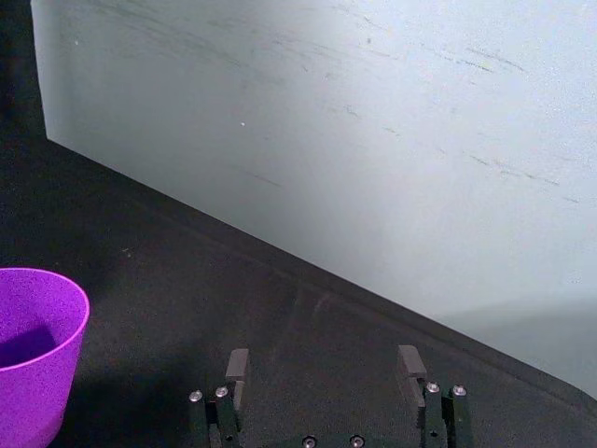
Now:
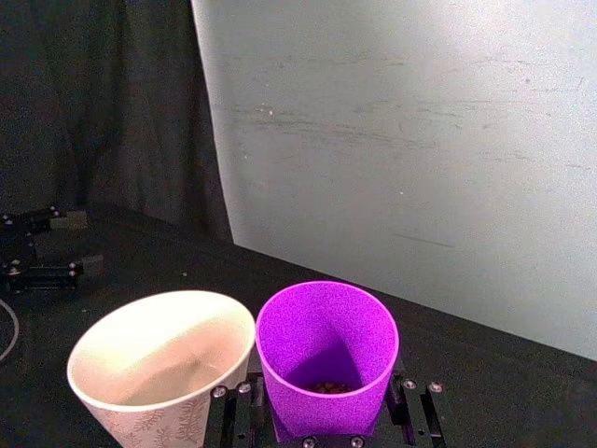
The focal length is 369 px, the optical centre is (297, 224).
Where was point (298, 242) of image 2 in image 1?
[129, 157]
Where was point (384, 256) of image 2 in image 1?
[217, 186]
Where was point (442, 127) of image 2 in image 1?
[291, 65]
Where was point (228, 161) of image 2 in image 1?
[52, 41]
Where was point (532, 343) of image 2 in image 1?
[310, 267]
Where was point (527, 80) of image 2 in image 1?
[369, 40]
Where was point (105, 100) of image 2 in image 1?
out of view
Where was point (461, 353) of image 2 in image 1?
[245, 268]
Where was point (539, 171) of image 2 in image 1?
[362, 129]
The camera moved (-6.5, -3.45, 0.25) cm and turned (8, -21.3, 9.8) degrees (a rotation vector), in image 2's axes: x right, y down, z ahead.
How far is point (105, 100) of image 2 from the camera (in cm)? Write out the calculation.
Match in image 1: out of view, so can't triangulate
Depth by eye ≈ 81.9 cm
